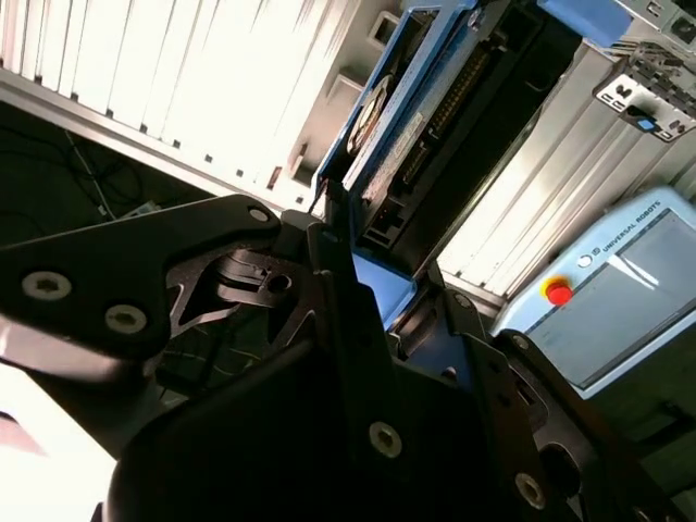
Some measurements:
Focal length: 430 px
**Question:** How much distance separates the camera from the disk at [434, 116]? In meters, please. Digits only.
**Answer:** 0.121

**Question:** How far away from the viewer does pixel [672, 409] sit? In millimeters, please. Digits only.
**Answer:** 1841

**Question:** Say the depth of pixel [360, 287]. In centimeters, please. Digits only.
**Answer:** 9.7

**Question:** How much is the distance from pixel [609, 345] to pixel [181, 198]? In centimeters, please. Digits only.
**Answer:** 127.1

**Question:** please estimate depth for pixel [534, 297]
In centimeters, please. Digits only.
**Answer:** 56.3

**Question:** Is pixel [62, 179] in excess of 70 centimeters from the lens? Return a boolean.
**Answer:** true

